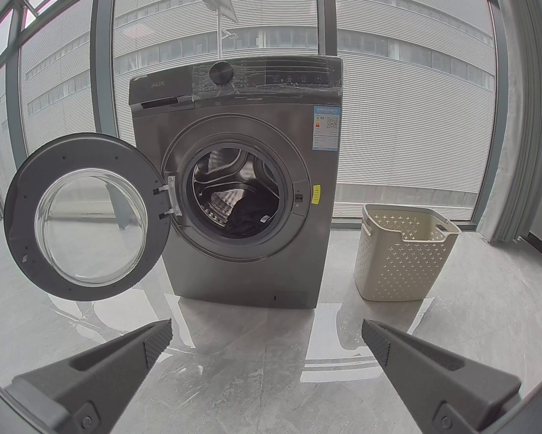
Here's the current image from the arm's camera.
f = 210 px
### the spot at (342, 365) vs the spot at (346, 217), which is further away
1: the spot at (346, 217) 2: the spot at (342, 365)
1

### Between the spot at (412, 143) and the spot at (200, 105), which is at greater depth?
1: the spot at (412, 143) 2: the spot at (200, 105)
1

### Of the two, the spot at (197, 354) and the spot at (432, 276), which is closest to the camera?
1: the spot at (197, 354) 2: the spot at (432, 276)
1

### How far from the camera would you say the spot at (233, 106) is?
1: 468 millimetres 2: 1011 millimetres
1

